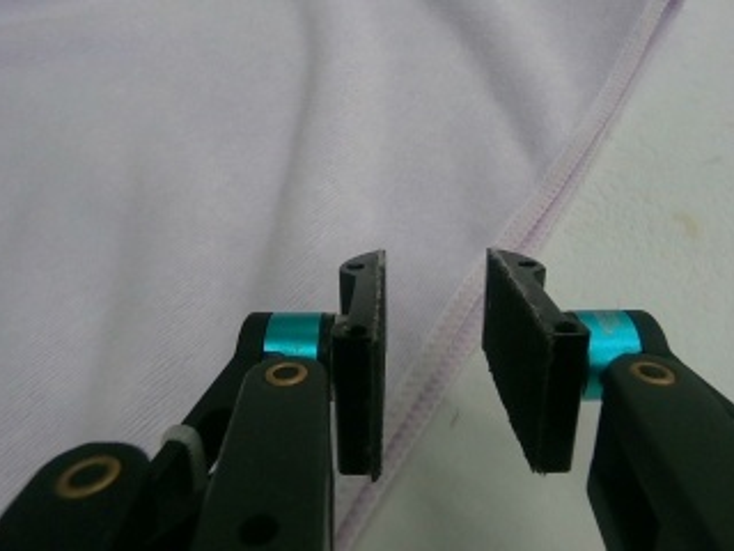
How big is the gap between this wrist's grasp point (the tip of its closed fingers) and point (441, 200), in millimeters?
64

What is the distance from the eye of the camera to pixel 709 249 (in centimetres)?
14.7

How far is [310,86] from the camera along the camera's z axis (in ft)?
0.672

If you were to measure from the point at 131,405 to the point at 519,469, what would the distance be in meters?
0.101

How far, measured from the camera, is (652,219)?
6.12 inches

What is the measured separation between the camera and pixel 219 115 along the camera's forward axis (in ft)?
0.652

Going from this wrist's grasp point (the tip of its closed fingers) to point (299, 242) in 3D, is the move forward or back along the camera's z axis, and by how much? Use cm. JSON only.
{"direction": "forward", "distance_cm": 4.9}

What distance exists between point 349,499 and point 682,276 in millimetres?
113

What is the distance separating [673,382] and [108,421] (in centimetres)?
13.0

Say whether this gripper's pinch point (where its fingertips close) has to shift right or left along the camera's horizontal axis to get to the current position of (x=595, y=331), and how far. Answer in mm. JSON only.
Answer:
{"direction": "right", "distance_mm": 23}

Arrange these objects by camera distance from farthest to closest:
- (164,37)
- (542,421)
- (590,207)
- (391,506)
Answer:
(164,37) > (590,207) > (391,506) > (542,421)

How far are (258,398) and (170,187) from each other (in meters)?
0.135

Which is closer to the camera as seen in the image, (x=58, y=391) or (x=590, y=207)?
(x=58, y=391)

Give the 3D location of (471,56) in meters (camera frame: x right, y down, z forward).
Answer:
(0.044, -0.093, 0.208)

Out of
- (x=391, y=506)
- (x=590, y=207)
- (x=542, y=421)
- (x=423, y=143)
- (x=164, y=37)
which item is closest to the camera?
(x=542, y=421)

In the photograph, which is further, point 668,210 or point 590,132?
point 590,132

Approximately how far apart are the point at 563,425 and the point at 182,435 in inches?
2.15

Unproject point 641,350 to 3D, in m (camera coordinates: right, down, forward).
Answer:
(0.042, 0.011, 0.074)

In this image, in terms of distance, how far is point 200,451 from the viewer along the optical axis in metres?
0.066

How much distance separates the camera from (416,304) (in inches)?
5.71

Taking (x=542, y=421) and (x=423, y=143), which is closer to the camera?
(x=542, y=421)

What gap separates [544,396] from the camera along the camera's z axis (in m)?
0.074

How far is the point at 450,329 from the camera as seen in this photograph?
0.458ft

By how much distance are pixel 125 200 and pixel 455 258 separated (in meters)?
0.116

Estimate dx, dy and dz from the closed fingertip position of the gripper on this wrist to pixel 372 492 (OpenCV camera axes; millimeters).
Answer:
(-11, 45, 6)

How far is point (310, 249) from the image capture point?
0.159 m

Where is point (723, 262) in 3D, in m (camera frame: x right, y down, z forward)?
(0.107, -0.004, 0.144)
